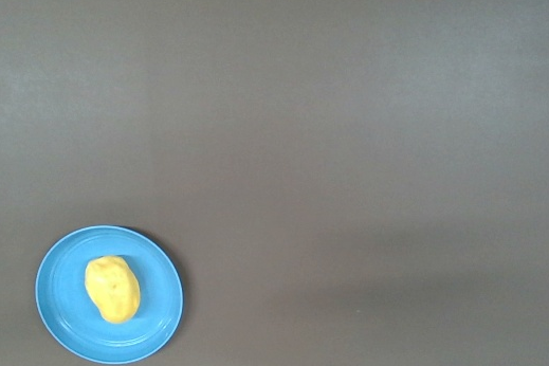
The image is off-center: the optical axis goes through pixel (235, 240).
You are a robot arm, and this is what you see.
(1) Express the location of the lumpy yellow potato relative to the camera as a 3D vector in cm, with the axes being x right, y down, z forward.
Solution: -15.6, 5.5, 51.5
